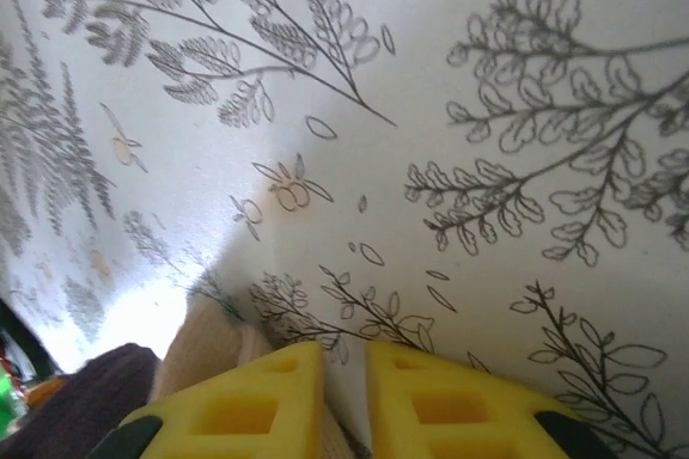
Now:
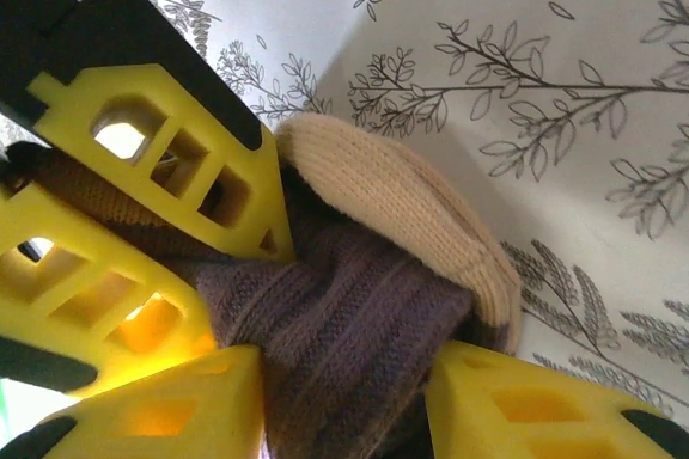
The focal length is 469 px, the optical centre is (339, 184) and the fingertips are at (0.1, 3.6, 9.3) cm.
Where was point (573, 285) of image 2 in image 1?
out of view
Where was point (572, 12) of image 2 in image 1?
[453, 305]
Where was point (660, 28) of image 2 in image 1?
[547, 352]
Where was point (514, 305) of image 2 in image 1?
out of view
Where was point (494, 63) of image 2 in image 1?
[383, 324]
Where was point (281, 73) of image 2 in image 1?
[185, 257]
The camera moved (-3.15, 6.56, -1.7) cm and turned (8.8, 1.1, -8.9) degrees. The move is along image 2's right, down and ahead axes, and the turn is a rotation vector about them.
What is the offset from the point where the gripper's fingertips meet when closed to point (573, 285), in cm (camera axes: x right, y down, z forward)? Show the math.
Same point in image 1: out of view, so can't triangulate
Depth by eye ≈ 9.6 cm
Right of the camera = (x − centre x) × depth / focal length = (573 − 339) × 9.6 / 469 = 4.8 cm
Down from the camera = (y − centre y) × depth / focal length = (285 − 184) × 9.6 / 469 = 2.1 cm
From the fingertips = (right, down, depth) − fingertips = (4.8, 2.1, 9.6) − (0.1, 3.6, 9.3) = (4.7, -1.5, 0.3) cm
Would the fingertips close on that exact spot? maybe
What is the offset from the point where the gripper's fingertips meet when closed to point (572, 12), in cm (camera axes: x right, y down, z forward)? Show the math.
Same point in image 1: (453, 305)
Lens distortion: small
Corrected for the turn = (453, 305) rotated by (-8.8, -1.1, 8.9) degrees = (423, 401)
Parallax in y = 401 − 12 = 389 px
Pixels from centre = 401 − 184 = 217 px
Depth = (focal length × move down − pixels from centre × move ahead) / parallax = (469 × 6.56 − 217 × (-1.7)) / 389 = (3076.64 − (-368.9)) / 389 = 3445.54 / 389 = 8.9 cm
Right of the camera = (x − centre x) × depth / focal length = (572 − 339) × 8.9 / 469 = 4.4 cm
Down from the camera = (y − centre y) × depth / focal length = (12 − 184) × 8.9 / 469 = -3.3 cm
From the fingertips = (right, down, depth) − fingertips = (4.4, -3.3, 8.9) − (0.1, 3.6, 9.3) = (4.3, -6.9, -0.4) cm
Would the fingertips close on that exact spot? no
